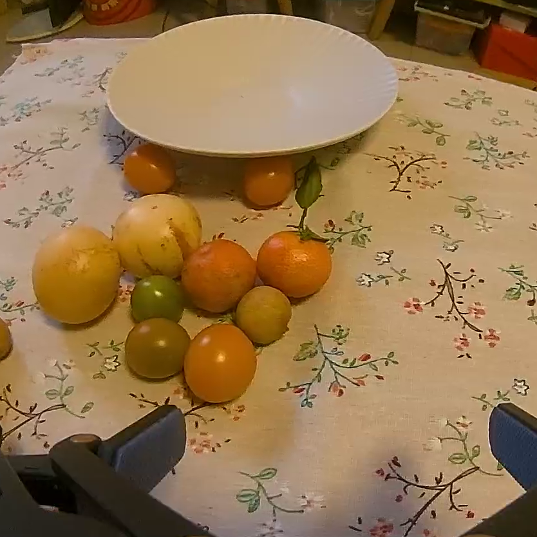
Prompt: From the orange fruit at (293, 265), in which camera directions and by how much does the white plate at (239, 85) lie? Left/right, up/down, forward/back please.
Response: 5.8 centimeters left, 15.6 centimeters up, 12.1 centimeters forward

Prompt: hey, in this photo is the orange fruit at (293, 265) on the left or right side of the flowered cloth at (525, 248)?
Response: left

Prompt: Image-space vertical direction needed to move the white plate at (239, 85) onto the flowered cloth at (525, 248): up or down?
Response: down

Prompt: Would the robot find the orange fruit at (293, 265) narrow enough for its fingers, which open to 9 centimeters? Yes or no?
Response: yes

